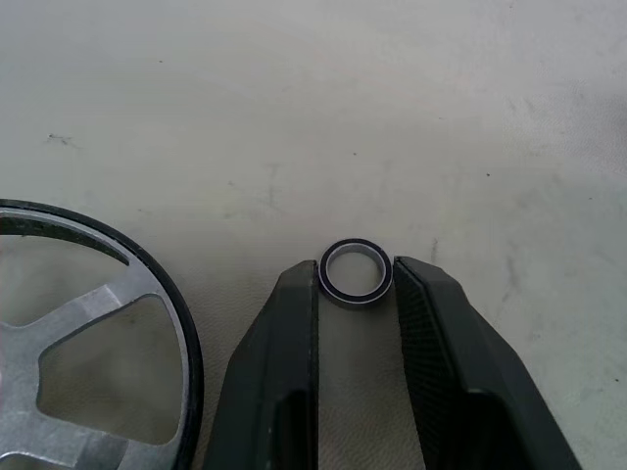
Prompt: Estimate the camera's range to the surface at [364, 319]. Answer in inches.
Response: 4 inches.

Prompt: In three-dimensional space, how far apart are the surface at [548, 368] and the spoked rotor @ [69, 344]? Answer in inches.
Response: 5 inches.

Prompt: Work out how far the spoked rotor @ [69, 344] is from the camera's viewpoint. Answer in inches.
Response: 4 inches.

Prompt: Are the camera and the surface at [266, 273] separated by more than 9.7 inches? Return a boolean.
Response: False

